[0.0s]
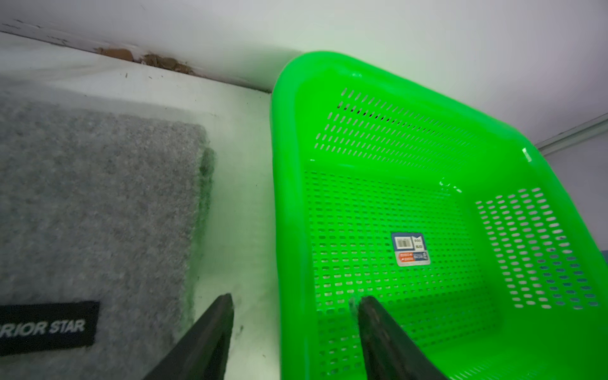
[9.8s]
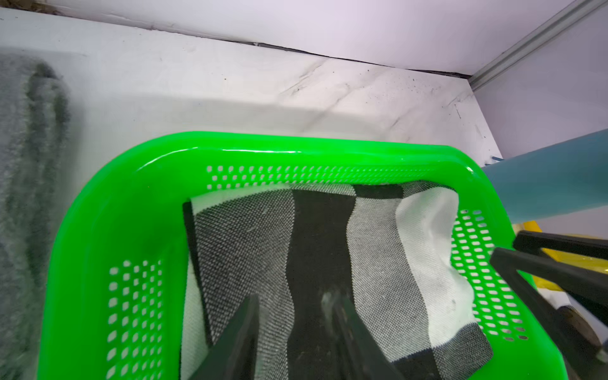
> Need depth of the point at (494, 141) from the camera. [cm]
48.5 cm
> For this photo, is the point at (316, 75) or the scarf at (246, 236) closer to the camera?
the scarf at (246, 236)
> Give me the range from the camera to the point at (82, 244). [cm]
10.6 cm
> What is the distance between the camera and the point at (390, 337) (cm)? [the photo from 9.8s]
20.4 cm
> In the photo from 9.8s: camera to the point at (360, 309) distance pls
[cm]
20.6 cm
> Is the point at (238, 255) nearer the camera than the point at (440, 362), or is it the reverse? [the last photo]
the point at (238, 255)
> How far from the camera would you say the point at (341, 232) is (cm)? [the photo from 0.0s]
22.0 cm
